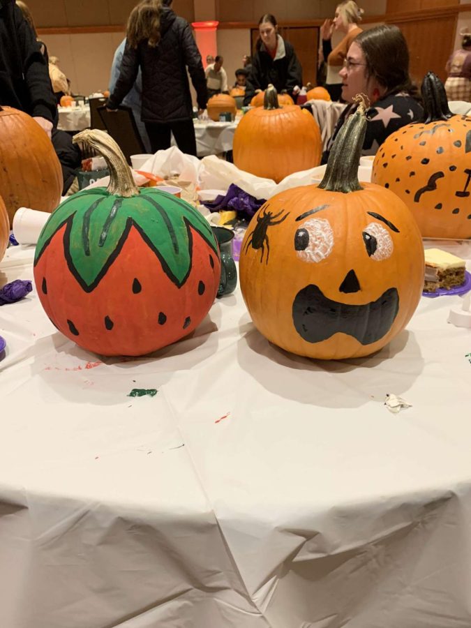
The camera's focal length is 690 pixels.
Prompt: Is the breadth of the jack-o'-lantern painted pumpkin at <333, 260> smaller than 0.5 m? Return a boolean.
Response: true

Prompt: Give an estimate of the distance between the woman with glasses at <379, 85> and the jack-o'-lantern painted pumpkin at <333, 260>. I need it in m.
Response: Just about 1.12 m.

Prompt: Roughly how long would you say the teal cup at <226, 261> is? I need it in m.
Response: I'd say 0.11 m.

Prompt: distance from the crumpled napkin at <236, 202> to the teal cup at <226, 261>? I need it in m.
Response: Just about 0.42 m.

